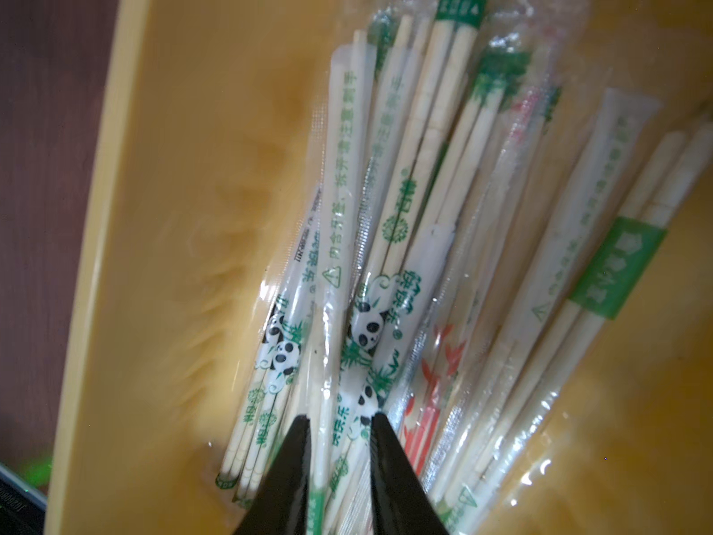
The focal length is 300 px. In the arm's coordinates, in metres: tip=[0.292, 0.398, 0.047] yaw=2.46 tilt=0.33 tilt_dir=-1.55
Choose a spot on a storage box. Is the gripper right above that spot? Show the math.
Storage box: at (115, 241)
Where the gripper would land: (360, 399)
Gap right in the picture ≈ -0.051 m
Gap up in the picture ≈ 0.059 m
Picture right, in the arm's axes = (cos(yaw), sin(yaw)) = (cos(2.46), sin(2.46)) = (-0.777, 0.630)
Picture up, in the arm's axes = (-sin(yaw), cos(yaw)) = (-0.630, -0.777)
Move = gap right × picture right + gap up × picture up = -0.051 × (-0.777, 0.630) + 0.059 × (-0.630, -0.777) = (0.002, -0.078) m
New position = tip + move = (0.292, 0.398) + (0.002, -0.078) = (0.294, 0.320) m
Distance to move = √(0.002² + (-0.078)²) = 0.078 m
Lined up (within 0.02 m)? 0.078 ≥ 0.02, so no
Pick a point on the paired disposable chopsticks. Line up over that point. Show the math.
Paired disposable chopsticks: at (415, 194)
Where the gripper would land: (360, 399)
Gap right in the picture ≈ 0.017 m
Gap up in the picture ≈ 0.069 m
Picture right, in the arm's axes = (cos(yaw), sin(yaw)) = (cos(2.46), sin(2.46)) = (-0.777, 0.630)
Picture up, in the arm's axes = (-sin(yaw), cos(yaw)) = (-0.630, -0.777)
Move = gap right × picture right + gap up × picture up = 0.017 × (-0.777, 0.630) + 0.069 × (-0.630, -0.777) = (-0.057, -0.043) m
New position = tip + move = (0.292, 0.398) + (-0.057, -0.043) = (0.235, 0.355) m
Distance to move = √((-0.057)² + (-0.043)²) = 0.071 m
Lined up to begin with (within 0.02 m)? 0.071 ≥ 0.02, so no
